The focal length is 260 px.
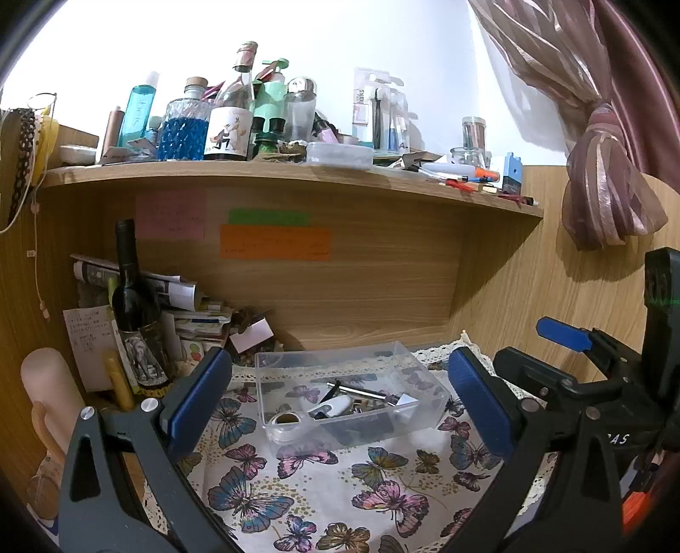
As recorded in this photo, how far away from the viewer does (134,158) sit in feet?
0.70

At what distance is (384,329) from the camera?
1.895 feet

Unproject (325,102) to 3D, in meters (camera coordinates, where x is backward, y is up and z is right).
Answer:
(-0.423, 0.330, -0.028)

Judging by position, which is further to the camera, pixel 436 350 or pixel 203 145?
pixel 436 350

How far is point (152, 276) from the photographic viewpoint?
0.963ft

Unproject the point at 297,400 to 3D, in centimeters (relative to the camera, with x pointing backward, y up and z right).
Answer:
(-38.7, -20.5, -7.0)

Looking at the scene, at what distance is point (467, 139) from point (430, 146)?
0.09 meters

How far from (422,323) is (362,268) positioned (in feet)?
0.72

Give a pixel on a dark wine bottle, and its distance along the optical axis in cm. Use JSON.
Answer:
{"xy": [132, 298], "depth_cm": 24.7}

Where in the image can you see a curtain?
[604, 187]

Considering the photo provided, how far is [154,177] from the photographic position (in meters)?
0.20

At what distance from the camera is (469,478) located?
0.23 metres

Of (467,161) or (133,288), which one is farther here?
(467,161)

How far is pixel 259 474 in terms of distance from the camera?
23.8cm

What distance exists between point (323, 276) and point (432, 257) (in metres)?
0.25

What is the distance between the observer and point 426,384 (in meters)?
0.37

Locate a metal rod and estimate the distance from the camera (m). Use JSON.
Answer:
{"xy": [361, 391], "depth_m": 0.405}

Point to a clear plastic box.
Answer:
(417, 377)

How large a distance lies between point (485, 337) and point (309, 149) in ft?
1.65

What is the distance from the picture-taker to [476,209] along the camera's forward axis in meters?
0.52
